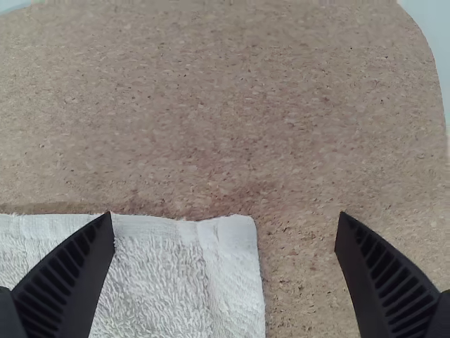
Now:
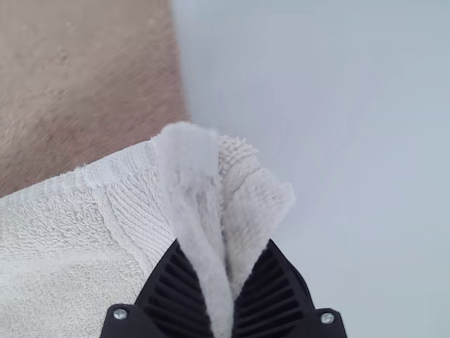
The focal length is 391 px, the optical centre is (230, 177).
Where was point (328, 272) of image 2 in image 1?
out of view
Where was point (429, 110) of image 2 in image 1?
out of view
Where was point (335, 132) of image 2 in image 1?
out of view
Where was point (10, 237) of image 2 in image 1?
out of view
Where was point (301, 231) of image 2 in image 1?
out of view
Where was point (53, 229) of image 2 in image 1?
out of view
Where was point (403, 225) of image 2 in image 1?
out of view
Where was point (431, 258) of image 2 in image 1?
out of view
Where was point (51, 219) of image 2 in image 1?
out of view
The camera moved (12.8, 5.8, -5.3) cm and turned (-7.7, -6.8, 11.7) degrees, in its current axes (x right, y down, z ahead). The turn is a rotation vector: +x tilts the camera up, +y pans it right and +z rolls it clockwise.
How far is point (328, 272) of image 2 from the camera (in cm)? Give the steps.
In image 1: out of view, so can't triangulate
Depth ≈ 16.8 cm
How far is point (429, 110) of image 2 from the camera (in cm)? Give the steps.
In image 1: out of view, so can't triangulate
Depth ≈ 15.5 cm
